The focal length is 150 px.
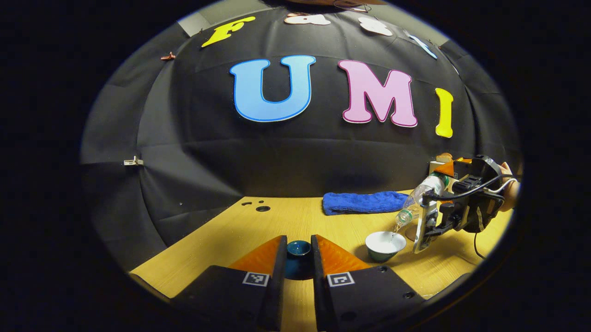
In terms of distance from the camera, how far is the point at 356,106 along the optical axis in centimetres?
46.5

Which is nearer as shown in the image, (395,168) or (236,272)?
(236,272)

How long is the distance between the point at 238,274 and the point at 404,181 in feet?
2.40

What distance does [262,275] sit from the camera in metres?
0.06

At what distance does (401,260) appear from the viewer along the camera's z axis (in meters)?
0.18

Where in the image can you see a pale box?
[433,164]

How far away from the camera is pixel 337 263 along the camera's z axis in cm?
8.2

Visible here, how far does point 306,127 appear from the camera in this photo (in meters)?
0.50

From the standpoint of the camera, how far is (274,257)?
0.09 metres

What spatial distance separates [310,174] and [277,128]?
0.23 metres

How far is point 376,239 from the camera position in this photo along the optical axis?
9.20 inches

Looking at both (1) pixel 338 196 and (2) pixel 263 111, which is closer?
(2) pixel 263 111

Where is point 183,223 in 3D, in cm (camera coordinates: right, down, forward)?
(-54.2, 29.4, 49.9)

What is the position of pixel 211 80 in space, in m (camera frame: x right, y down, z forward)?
(-0.358, -0.411, 0.428)

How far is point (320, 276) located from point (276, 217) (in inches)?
16.28

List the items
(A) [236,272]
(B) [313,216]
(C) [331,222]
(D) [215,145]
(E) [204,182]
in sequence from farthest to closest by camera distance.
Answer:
(E) [204,182]
(D) [215,145]
(B) [313,216]
(C) [331,222]
(A) [236,272]

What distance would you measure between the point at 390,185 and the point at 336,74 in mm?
569

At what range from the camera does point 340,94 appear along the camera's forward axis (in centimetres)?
45.5
